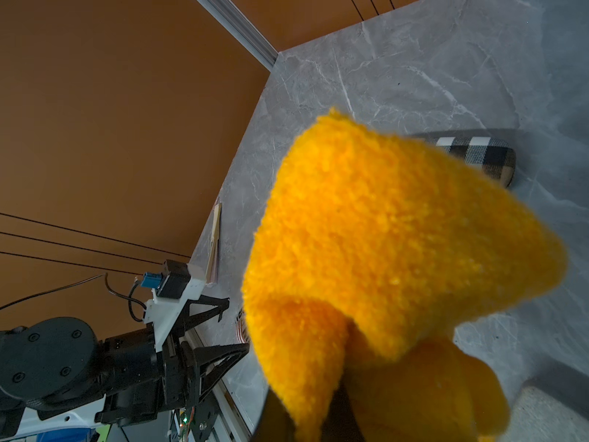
### How far is it from point column 538, row 122 over to point column 124, row 114?
a) 345 mm
b) 758 mm
b

### Which of point column 271, row 102 and point column 487, row 37 is the camera farther from?
a) point column 487, row 37
b) point column 271, row 102
b

### Which is further off, point column 426, row 27 or point column 268, row 148?
a) point column 426, row 27
b) point column 268, row 148
b

### How far away from the viewer does point column 124, row 114 sit?
a) 601 mm
b) 275 mm
c) 126 mm
a

### Along the optical axis, what's the offset from point column 538, row 122 to point column 80, row 139?
a) 208 mm
b) 330 mm
c) 131 mm
b

